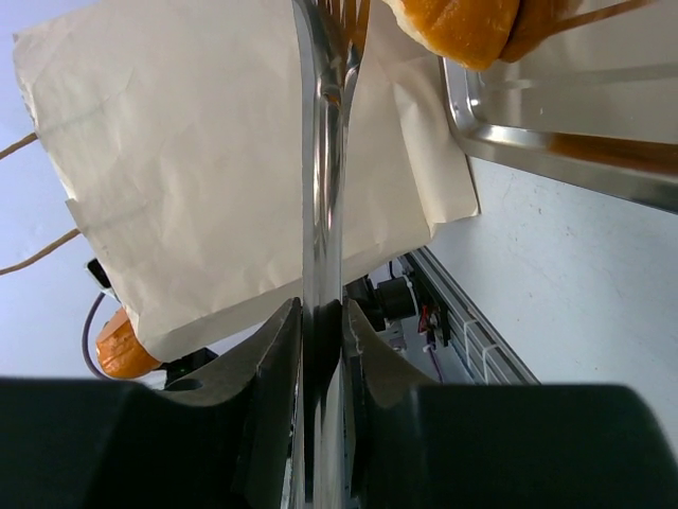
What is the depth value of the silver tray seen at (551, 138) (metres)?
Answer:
About 0.204 m from the camera.
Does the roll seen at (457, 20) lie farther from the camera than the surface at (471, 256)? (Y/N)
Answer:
N
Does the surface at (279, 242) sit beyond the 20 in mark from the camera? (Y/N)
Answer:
N
